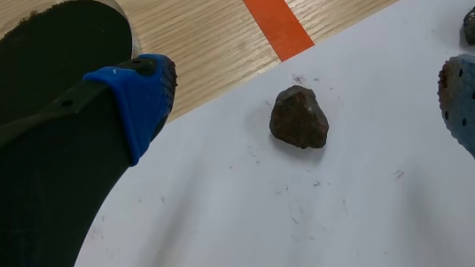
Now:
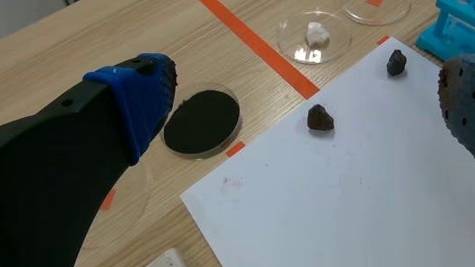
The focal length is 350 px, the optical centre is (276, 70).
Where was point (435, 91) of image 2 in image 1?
out of view
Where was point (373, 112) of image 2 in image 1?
[415, 119]
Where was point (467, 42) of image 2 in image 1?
out of view
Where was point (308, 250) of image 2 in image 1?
out of view
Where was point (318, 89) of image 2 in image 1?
[311, 42]
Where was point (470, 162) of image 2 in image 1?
out of view
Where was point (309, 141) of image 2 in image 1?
[267, 159]
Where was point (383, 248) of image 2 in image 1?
out of view
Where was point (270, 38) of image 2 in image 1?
out of view
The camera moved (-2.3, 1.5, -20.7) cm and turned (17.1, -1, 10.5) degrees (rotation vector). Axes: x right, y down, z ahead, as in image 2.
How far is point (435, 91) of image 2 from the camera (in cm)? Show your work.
In image 1: out of view, so can't triangulate
Estimated depth ≈ 36.7 cm
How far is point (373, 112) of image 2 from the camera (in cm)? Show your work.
In image 1: (415, 119)
Lens distortion: small
Corrected for the turn = (415, 119) rotated by (-17.1, 1, -10.5) degrees = (451, 203)
Parallax in y = 203 - 112 = 91 px
Pixels from centre = 203 - 70 = 133 px
Depth = (focal length * move down - pixels from centre * move ahead) / parallax = (350 * 1.5 - 133 * (-20.7)) / 91 = (525 - (-2753.1)) / 91 = 3278.1 / 91 = 36.0 cm
